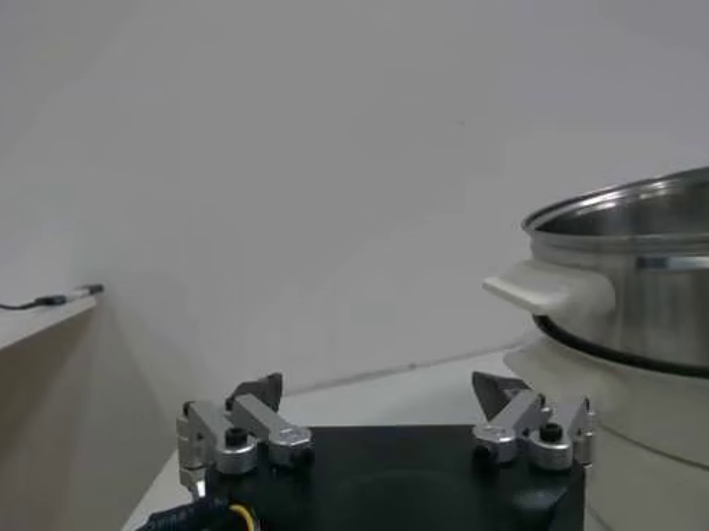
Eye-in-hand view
Camera distance of the spot at pixel (85, 163), in centimeters? Digits only.
63.7

Check whether the distance from the camera to the spot at pixel (651, 212) is below 59 centimeters.
Yes.

What distance separates the spot at pixel (483, 247) from the spot at pixel (340, 116), in centimeters? Digits only.
26.5

Q: distance between the spot at pixel (433, 335) and the spot at pixel (85, 163), in centimeters? Digits only.
53.6

In three-dimensional space, how far apart are the spot at pixel (153, 263) and the spot at pixel (312, 209), in centimeters? Digits only.
23.6

Can you tell how far the spot at pixel (312, 209) is from the camera, in centimeters? Digits only.
65.2

From the camera, how far is the spot at pixel (483, 247), in centimeters? Digits only.
66.4

